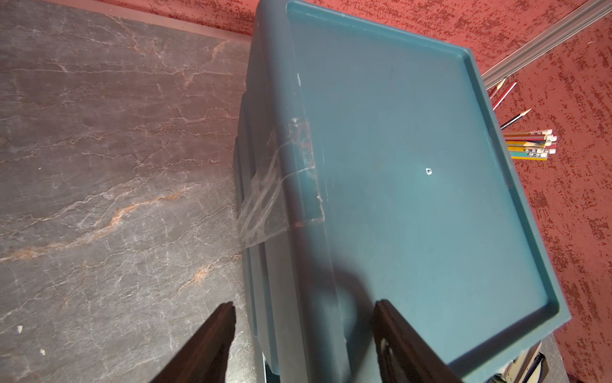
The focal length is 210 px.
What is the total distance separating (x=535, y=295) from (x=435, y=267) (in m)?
0.09

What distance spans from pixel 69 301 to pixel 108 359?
0.226ft

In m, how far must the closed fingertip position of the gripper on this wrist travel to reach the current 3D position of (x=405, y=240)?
0.06

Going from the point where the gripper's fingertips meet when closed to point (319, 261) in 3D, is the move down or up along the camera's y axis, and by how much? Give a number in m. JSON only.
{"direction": "up", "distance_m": 0.023}

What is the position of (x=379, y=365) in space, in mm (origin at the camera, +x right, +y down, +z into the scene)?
(32, 69, 90)

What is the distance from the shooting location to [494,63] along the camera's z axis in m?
0.58

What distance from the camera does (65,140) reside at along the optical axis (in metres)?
0.25

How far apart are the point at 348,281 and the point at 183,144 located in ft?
0.96

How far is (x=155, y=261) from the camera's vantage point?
254mm

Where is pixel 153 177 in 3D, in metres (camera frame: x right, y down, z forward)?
(-0.192, -0.015, 0.275)

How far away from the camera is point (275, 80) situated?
0.356 feet

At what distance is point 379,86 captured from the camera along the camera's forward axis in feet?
0.45

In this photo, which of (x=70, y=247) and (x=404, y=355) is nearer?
(x=404, y=355)

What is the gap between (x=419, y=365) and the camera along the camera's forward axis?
61 millimetres

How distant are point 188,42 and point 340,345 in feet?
1.39

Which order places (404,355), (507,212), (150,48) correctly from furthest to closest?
(150,48) > (507,212) > (404,355)

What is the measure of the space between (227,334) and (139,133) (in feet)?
0.97

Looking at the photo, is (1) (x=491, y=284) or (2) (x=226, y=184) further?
(2) (x=226, y=184)

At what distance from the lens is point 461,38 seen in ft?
1.61

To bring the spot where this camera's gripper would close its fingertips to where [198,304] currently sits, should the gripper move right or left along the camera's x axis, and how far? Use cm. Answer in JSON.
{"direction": "left", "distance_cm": 12.7}

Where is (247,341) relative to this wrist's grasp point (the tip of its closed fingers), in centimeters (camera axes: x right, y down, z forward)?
(-6.9, 12.6, 17.2)

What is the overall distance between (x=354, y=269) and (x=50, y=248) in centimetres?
31.6

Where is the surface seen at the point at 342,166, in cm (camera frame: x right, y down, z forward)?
(2.0, -1.1, 11.1)

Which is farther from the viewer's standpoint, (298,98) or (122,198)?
(122,198)

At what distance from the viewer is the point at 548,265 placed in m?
0.15

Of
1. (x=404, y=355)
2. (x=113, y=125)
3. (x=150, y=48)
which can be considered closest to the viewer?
(x=404, y=355)

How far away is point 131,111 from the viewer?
0.934 feet
